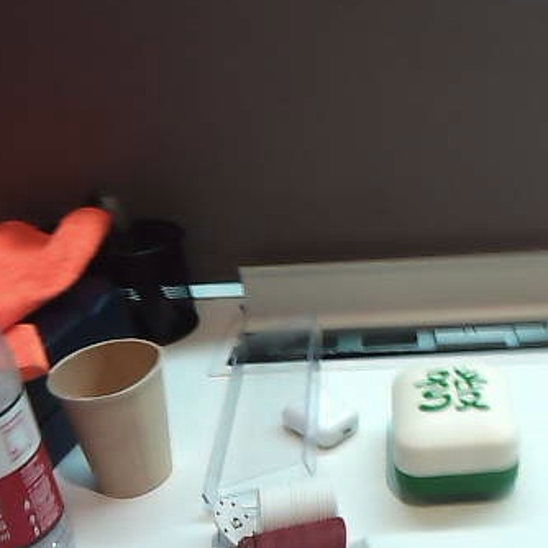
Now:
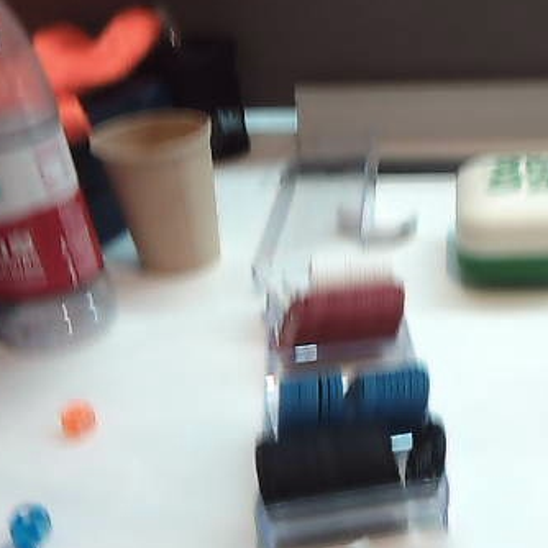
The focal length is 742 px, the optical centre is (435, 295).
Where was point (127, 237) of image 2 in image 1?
[79, 452]
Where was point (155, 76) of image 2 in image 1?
[104, 276]
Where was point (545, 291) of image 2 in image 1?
[476, 504]
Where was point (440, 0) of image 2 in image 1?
[373, 187]
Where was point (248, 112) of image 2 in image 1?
[194, 287]
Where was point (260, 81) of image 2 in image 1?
[205, 257]
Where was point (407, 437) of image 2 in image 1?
out of view
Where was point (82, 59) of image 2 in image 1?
[33, 261]
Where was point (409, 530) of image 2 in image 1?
out of view
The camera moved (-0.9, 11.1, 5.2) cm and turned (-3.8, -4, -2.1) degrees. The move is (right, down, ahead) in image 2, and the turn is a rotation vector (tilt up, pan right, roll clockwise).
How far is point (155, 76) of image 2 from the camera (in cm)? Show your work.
Match in image 1: (104, 276)
Lens distortion: small
Corrected for the turn = (104, 276) rotated by (3.8, 4, 2.1) degrees = (165, 217)
Disparity in y = 217 - 76 = 141 px
Pixels from centre = 217 - 295 = -78 px
Depth = (focal length × move down - pixels from centre × move ahead) / disparity = (742 × 11.1 - (-78) × 5.2) / 141 = (8236.2 - (-405.6)) / 141 = 8641.8 / 141 = 61.3 cm
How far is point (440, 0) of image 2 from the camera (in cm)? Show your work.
Match in image 1: (373, 187)
Lens distortion: small
Corrected for the turn = (373, 187) rotated by (3.8, 4, 2.1) degrees = (429, 135)
Disparity in y = 135 - 0 = 135 px
Pixels from centre = 135 - 295 = -160 px
Depth = (focal length × move down - pixels from centre × move ahead) / disparity = (742 × 11.1 - (-160) × 5.2) / 135 = (8236.2 - (-832)) / 135 = 9068.2 / 135 = 67.2 cm
